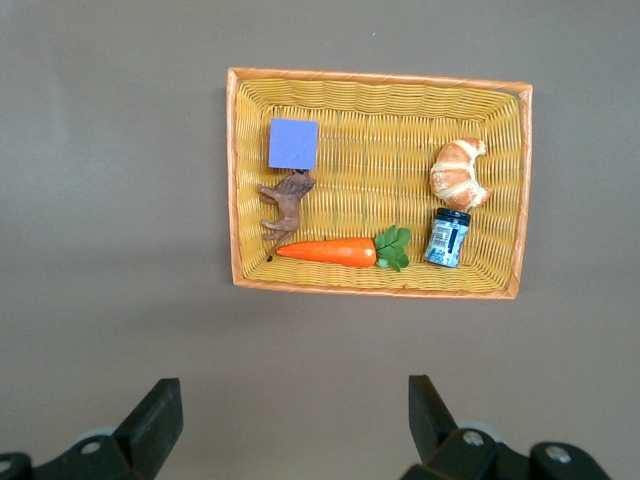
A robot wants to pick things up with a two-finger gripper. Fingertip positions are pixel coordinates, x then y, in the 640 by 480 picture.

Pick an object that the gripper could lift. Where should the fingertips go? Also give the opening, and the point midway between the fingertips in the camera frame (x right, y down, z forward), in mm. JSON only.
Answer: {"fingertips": [[264, 145], [323, 148]], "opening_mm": 78, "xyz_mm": [-38, -127, 520]}

